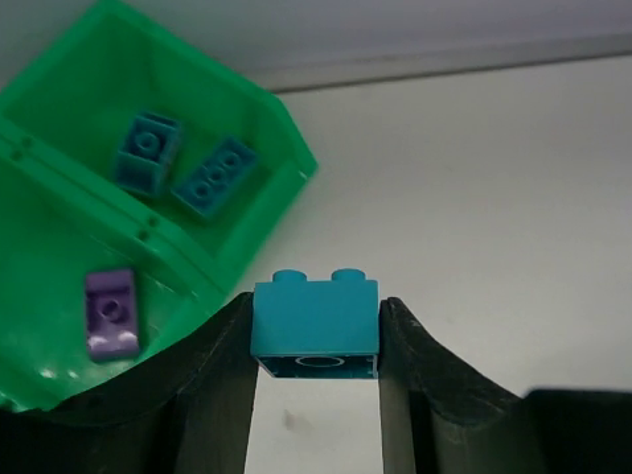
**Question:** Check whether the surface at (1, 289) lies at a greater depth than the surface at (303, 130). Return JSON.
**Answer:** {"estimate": false}

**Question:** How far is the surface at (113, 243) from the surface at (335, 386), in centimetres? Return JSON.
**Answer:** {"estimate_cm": 18.2}

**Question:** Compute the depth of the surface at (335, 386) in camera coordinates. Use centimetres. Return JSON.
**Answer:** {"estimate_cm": 37.0}

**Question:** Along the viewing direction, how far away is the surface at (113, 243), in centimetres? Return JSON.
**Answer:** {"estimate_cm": 34.5}

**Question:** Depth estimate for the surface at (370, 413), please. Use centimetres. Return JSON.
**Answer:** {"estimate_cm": 36.7}

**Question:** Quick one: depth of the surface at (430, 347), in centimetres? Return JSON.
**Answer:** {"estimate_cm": 10.1}

